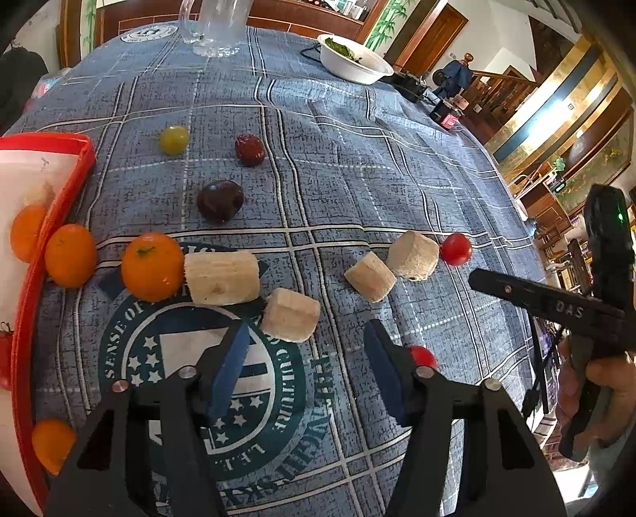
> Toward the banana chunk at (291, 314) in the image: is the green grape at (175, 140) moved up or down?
down
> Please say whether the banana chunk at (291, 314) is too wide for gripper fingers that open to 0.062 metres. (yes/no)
no
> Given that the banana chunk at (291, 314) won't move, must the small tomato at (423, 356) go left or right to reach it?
left
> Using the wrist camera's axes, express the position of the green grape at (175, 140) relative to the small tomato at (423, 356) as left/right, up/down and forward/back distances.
left: 0.171 metres, up: 0.149 metres and forward: 0.018 metres
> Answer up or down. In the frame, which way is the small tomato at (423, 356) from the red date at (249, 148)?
down
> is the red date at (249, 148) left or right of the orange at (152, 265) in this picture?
right
